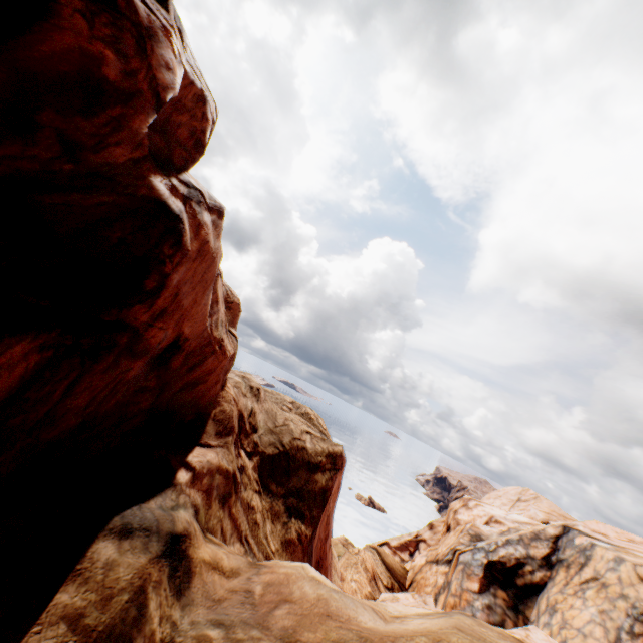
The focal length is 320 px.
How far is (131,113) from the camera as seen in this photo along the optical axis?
15.7ft

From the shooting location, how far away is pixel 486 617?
63.1 ft

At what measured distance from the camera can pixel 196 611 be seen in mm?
5203

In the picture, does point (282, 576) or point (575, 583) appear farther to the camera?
point (575, 583)

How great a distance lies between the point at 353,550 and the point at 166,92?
108ft

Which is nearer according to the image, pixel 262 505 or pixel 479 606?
pixel 262 505

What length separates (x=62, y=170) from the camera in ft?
15.0

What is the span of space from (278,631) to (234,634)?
66 centimetres

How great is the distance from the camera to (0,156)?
409cm

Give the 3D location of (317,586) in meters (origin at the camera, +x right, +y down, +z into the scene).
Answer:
(-0.07, 5.08, 6.16)

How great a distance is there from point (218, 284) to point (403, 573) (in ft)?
112

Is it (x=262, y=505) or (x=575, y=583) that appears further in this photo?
(x=575, y=583)

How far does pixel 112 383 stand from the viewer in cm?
634

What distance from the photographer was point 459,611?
6.37 m

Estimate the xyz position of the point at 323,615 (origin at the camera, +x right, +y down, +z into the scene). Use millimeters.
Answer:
(25, 4906, 5367)

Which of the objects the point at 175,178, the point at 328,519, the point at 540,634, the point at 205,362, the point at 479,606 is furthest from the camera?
the point at 479,606

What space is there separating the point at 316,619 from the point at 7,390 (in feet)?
18.8

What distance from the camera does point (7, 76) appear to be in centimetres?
369

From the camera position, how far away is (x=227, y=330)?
12195mm

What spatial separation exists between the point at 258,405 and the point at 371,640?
11.1m

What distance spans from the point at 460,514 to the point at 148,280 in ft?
128

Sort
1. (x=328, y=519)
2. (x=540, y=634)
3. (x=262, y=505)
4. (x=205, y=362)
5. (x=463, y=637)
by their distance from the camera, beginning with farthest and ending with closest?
1. (x=540, y=634)
2. (x=328, y=519)
3. (x=262, y=505)
4. (x=205, y=362)
5. (x=463, y=637)

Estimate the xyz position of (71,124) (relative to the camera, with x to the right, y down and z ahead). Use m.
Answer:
(-3.37, -2.66, 4.34)
